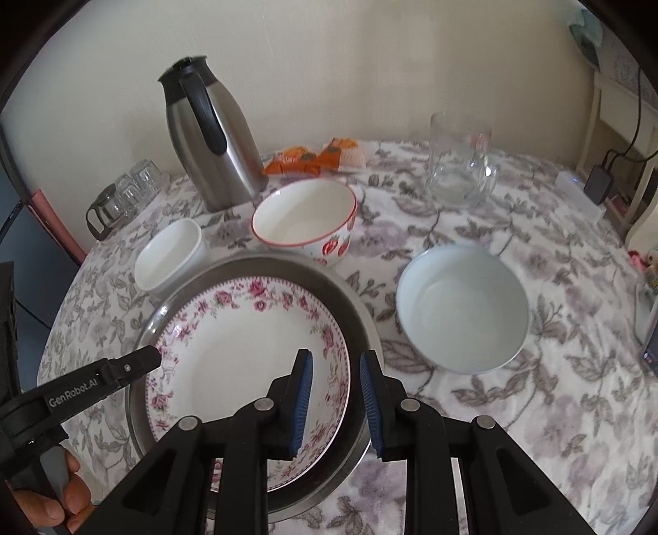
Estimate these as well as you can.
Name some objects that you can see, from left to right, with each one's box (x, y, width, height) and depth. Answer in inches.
clear glass cup: [115, 173, 30, 48], 17.2 in
round metal tray: [125, 253, 257, 269], 5.2 in
clear glass cup: [130, 159, 38, 45], 18.3 in
small white bowl: [134, 219, 75, 79], 12.6 in
white floral plate: [146, 277, 204, 213], 8.4 in
white bowl with red rim: [251, 178, 107, 87], 12.6 in
orange snack packet: [263, 146, 58, 31], 14.8 in
orange snack packet: [316, 138, 59, 34], 14.0 in
small white bowl: [396, 244, 134, 130], 8.1 in
clear glass cup: [426, 112, 71, 95], 10.4 in

